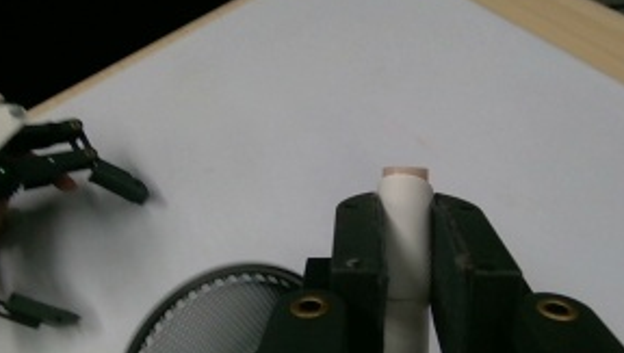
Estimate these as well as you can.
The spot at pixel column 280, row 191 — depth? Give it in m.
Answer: Around 0.340 m.
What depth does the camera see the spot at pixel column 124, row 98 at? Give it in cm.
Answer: Roughly 44.0 cm.
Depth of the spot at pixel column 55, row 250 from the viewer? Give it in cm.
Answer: 35.5 cm or so.
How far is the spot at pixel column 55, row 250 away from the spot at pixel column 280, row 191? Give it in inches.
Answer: It's about 6.6 in.
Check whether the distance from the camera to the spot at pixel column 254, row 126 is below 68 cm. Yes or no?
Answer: Yes.
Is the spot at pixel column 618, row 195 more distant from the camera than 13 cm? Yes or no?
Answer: Yes.
